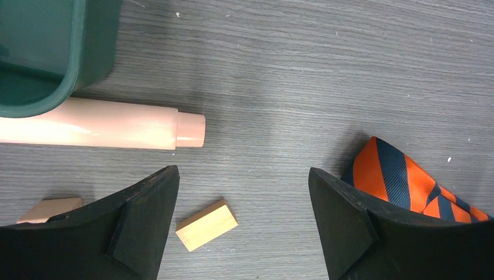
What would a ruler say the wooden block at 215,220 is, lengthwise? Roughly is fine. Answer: 5cm
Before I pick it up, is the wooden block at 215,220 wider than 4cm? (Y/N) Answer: N
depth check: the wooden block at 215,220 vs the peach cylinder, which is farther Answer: the wooden block
